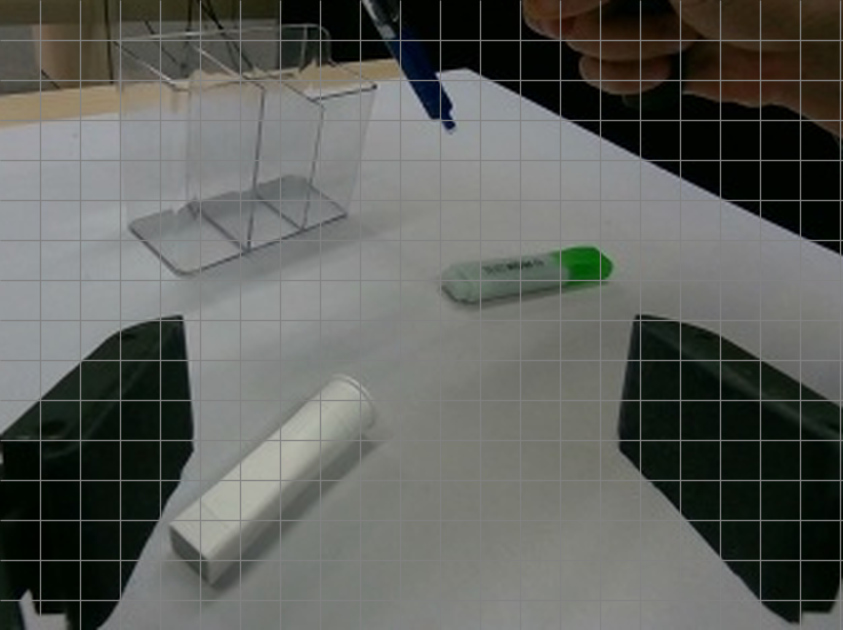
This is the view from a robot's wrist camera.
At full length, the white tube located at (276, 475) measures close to 9.0 cm.
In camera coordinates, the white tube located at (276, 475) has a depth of 20.4 cm.
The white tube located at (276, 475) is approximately 2.2 cm in width.
